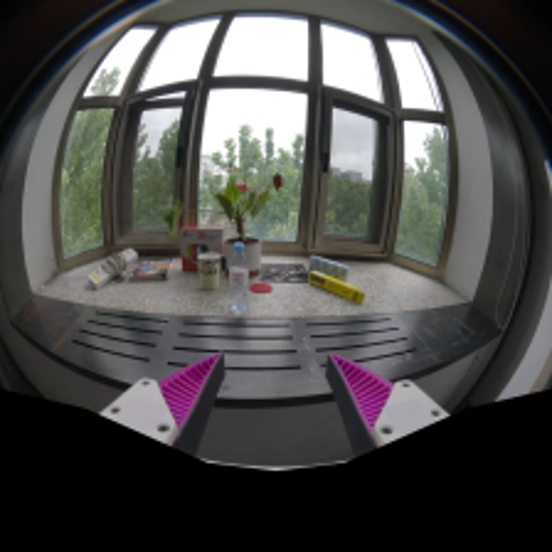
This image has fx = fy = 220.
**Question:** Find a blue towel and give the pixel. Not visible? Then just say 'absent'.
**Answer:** absent

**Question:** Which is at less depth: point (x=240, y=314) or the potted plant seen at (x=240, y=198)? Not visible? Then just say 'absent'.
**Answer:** point (x=240, y=314)

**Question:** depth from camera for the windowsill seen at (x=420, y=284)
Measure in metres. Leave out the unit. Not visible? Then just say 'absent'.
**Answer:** 1.024

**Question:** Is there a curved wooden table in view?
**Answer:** no

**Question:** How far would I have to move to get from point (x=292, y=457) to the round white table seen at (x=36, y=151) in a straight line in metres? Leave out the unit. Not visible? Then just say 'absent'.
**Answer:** absent

